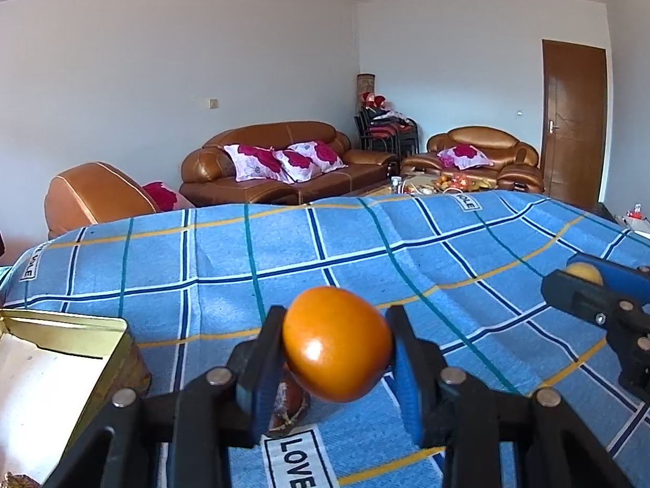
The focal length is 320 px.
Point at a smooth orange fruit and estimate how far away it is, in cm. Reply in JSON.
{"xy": [338, 343], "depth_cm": 9.0}
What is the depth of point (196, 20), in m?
2.184
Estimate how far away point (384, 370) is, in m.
0.094
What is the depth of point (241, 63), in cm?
272.0
